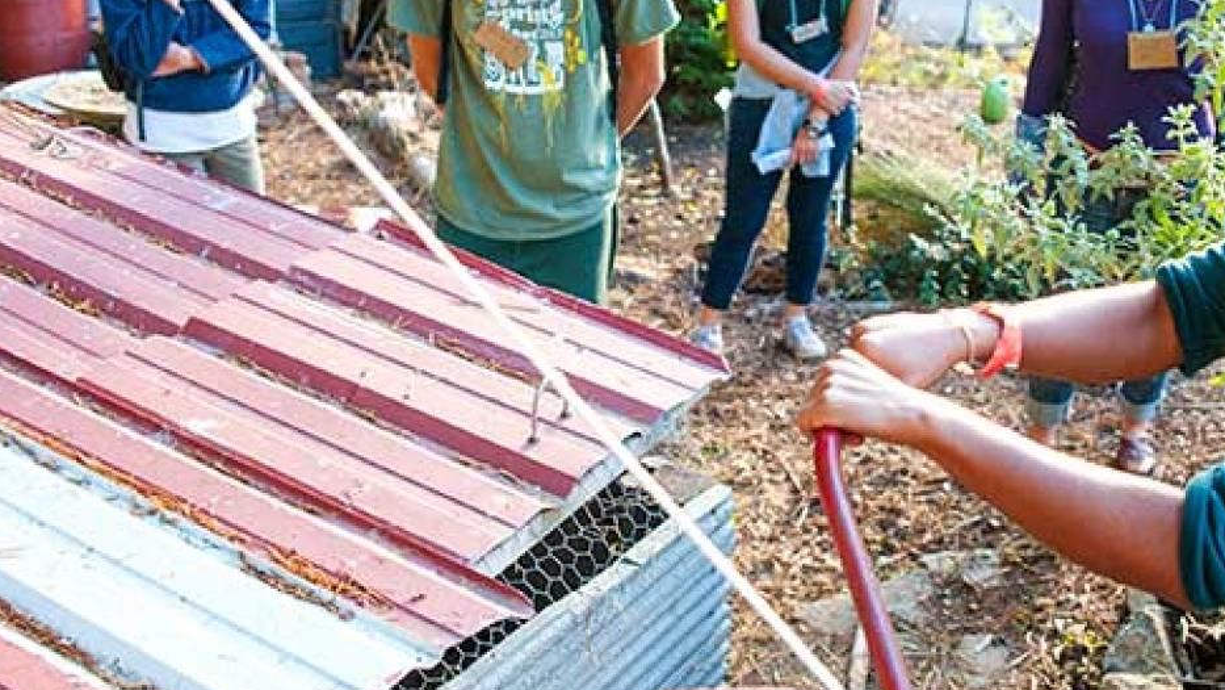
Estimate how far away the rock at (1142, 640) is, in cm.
397.7
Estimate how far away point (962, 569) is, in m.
4.688
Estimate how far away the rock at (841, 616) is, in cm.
453.5
